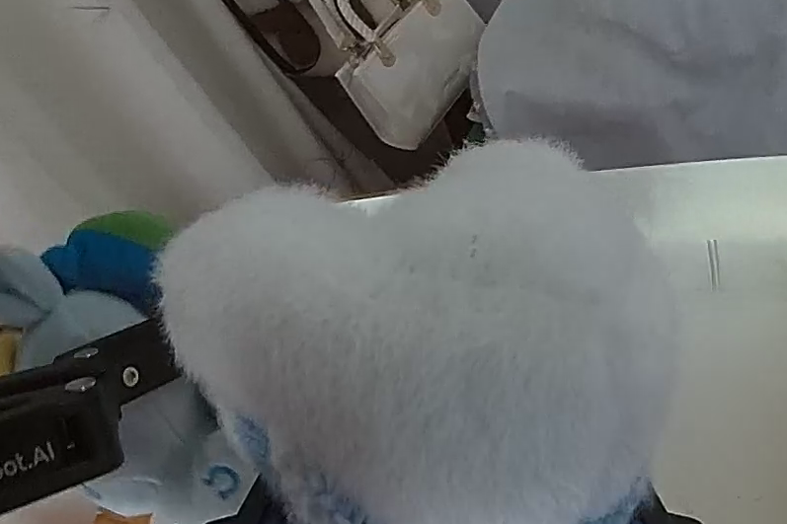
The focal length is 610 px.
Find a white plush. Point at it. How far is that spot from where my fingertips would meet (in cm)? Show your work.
Where the fingertips would meet: at (452, 464), depth ≈ 12.9 cm
White plush: at (455, 358), depth ≈ 7.9 cm
Forward = object depth - fingertip depth = 7.9 - 12.9 = -5.0 cm
Right of the fingertips ≈ 0.0 cm
Down from the fingertips ≈ -2.9 cm
Distance = √(forward² + right² + down²) = √((-5.0)² + 0.0² + (-2.9)²) = 5.8 cm
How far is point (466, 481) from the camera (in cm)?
7.8
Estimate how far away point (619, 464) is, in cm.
8.3
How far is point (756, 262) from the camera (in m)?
0.29
